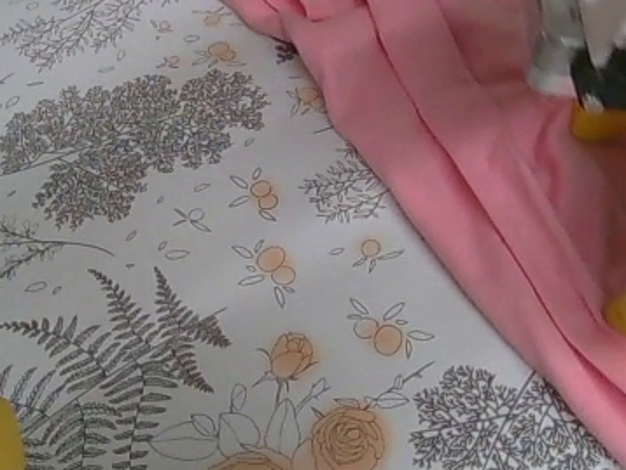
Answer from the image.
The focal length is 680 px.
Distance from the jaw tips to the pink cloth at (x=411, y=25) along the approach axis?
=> Around 27.7 cm
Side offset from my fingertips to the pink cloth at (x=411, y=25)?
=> 3.1 cm right
